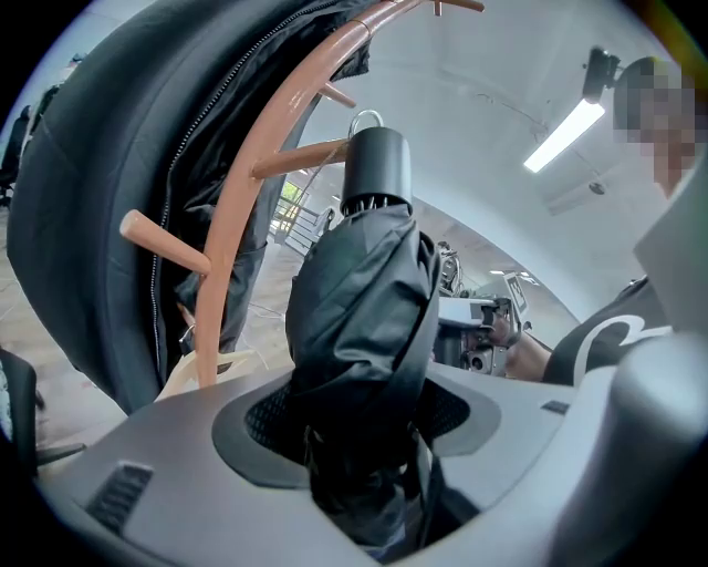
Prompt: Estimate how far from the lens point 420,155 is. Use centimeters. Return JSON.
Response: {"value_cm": 250}

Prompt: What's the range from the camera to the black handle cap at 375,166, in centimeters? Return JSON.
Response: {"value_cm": 10}

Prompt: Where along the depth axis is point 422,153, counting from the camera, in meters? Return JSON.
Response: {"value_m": 2.46}

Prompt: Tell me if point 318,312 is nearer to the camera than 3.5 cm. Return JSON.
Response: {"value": false}

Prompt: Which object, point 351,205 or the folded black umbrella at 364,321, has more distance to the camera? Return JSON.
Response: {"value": "point 351,205"}

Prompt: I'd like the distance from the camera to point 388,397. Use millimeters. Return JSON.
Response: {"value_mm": 69}

